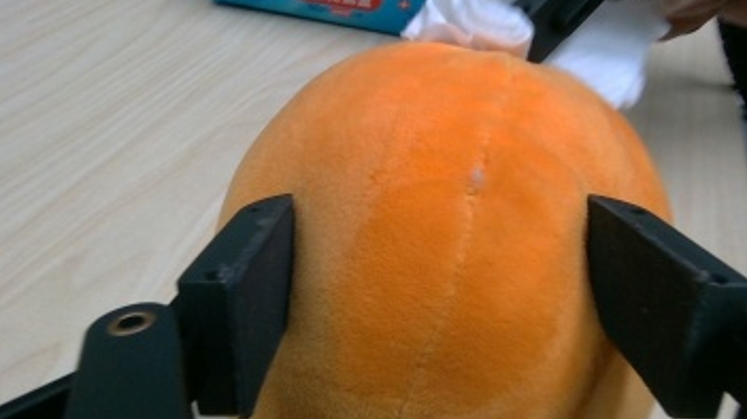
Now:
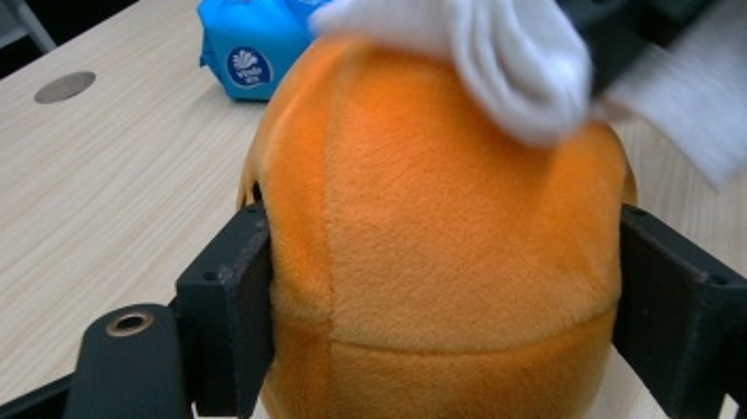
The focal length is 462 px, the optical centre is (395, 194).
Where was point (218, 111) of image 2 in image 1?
[197, 10]
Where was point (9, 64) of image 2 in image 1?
out of view
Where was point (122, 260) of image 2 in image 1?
[94, 135]
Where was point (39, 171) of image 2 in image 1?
out of view
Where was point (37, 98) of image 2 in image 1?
out of view
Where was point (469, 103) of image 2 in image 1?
moved
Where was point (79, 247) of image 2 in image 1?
[40, 119]
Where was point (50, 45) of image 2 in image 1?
out of view
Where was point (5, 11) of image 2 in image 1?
out of view
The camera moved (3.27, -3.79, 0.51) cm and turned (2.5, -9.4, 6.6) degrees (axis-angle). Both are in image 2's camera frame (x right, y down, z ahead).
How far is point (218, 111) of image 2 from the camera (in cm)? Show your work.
Same point in image 1: (197, 10)
Lens distortion: small
With the camera's turn undone = (197, 10) rotated by (-2.5, 9.4, -6.6) degrees = (267, 60)
Shift in y = 60 - 111 = -51 px
Pixels from centre = 60 - 194 = -134 px
Depth = (focal length * move down - pixels from centre * move ahead) / shift = (462 * (-3.79) - (-134) * 0.51) / (-51) = (-1750.98 - (-68.34)) / (-51) = -1682.64 / (-51) = 33.0 cm
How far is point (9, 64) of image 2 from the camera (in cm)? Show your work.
Same point in image 1: out of view, so can't triangulate
Estimated depth: about 169.0 cm
